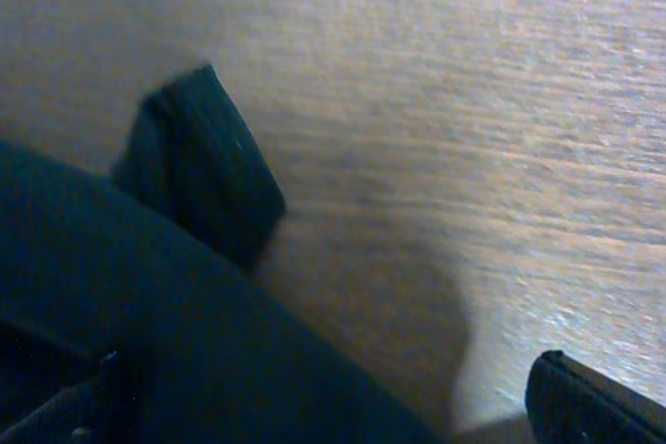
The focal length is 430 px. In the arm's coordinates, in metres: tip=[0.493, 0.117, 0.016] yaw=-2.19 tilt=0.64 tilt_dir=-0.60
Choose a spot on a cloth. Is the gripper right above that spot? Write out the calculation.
Cloth: pixel (81, 259)
Spot straight below the gripper: (328, 366)
Gap right in the image ≈ -0.064 m
Gap up in the image ≈ 0.027 m
Image right, in the arm's axes = (cos(yaw), sin(yaw)) = (cos(-2.19), sin(-2.19)) = (-0.580, -0.814)
Image up, in the arm's axes = (-sin(yaw), cos(yaw)) = (0.814, -0.580)
Move = gap right · image right + gap up · image up = -0.064 · (-0.580, -0.814) + 0.027 · (0.814, -0.580) = (0.059, 0.036) m
New position = tip + move = (0.493, 0.117) + (0.059, 0.036) = (0.552, 0.153) m
Distance to move = √(0.059² + 0.036²) = 0.069 m
Lined up (within 0.02 m)? 0.069 ≥ 0.02, so no
